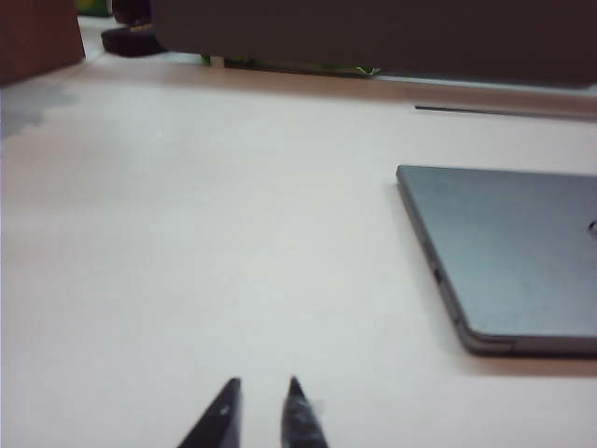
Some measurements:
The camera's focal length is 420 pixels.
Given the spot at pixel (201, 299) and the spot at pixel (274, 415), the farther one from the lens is the spot at pixel (201, 299).
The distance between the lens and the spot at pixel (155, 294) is 29.2cm.
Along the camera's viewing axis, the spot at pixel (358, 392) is 23.9cm out.
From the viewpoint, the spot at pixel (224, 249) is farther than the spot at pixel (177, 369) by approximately 9.2cm.
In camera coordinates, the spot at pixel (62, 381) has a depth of 23.4cm.
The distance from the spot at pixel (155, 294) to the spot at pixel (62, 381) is 7.5cm.
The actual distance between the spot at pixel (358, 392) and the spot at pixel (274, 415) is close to 4.9cm.
